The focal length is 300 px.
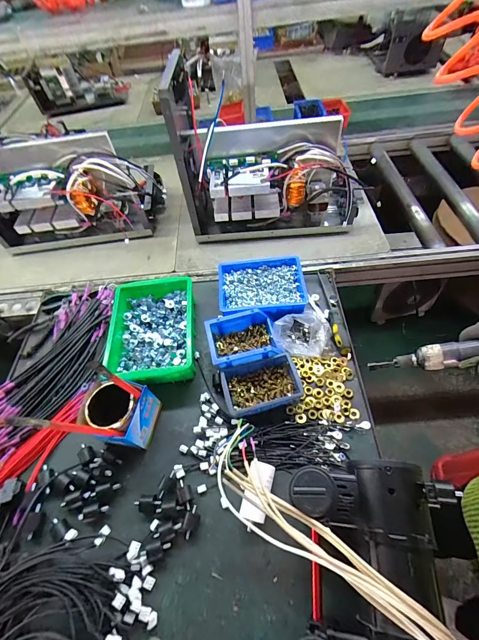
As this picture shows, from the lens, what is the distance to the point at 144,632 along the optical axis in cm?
42.3

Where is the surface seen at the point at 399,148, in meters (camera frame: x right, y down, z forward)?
(0.606, -0.652, 1.154)

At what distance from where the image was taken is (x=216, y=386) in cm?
62.0

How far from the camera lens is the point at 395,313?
4.821 feet

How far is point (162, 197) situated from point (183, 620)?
0.970 metres

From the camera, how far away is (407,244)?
1.136 m

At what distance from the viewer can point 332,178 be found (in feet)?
2.876

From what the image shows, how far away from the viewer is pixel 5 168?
2.851 feet

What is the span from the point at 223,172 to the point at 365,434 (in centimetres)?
69.6

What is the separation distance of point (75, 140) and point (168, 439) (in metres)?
0.811

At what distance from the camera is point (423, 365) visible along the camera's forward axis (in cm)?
52.4

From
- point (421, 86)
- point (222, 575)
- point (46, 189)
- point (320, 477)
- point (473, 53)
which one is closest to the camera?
point (320, 477)

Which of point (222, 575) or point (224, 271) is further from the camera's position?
point (224, 271)

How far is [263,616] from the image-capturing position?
0.432m

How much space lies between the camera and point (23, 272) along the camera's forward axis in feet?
2.983

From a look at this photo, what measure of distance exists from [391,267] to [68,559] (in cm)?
88.7

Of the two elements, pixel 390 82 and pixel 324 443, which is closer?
pixel 324 443

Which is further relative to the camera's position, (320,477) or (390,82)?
(390,82)

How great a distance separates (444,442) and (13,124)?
2455 millimetres

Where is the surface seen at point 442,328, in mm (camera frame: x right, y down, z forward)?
(968, 39, 1449)

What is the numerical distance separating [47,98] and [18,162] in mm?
902

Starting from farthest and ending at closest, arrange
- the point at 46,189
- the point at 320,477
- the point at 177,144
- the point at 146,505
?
the point at 46,189
the point at 177,144
the point at 146,505
the point at 320,477

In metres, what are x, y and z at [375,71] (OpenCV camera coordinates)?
(0.606, -1.104, 1.354)
